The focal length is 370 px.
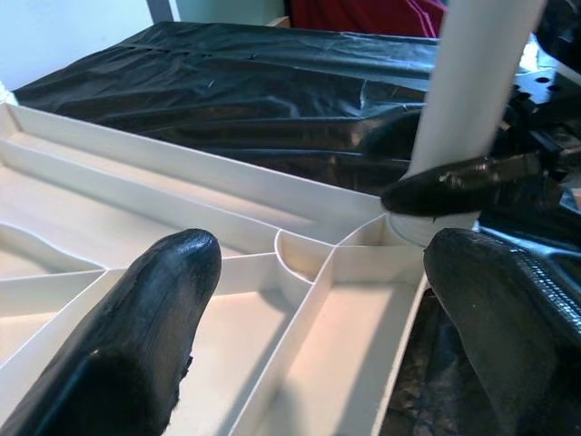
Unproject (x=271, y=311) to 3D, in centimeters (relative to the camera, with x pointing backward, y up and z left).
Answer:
(-19.9, -4.9, 1.2)

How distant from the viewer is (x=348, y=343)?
17.7cm

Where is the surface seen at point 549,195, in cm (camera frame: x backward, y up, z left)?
(-16.4, 1.1, -11.4)

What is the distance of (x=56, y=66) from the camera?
0.527 meters

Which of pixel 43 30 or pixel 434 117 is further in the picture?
pixel 43 30

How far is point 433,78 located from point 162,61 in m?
0.502

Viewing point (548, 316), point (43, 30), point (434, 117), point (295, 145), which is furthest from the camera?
point (43, 30)

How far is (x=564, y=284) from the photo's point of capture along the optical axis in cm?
6.5

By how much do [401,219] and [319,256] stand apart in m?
0.049

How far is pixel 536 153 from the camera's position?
0.156 metres

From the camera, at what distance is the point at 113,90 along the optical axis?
47.9 cm

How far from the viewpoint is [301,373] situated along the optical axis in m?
0.169

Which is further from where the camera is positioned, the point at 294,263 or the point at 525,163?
the point at 294,263

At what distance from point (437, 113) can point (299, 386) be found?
129mm

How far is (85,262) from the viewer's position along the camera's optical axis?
21.6cm

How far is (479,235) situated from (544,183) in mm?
101

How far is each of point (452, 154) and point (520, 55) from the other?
0.041 meters

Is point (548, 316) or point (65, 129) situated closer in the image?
point (548, 316)

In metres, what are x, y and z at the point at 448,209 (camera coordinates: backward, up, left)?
(-0.157, 0.005, -0.065)

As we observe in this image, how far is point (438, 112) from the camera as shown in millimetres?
144

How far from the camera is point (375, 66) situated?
438 mm

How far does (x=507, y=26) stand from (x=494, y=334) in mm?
101

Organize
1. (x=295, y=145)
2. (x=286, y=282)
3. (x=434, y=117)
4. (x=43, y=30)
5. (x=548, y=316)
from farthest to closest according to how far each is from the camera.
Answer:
(x=43, y=30), (x=295, y=145), (x=286, y=282), (x=434, y=117), (x=548, y=316)
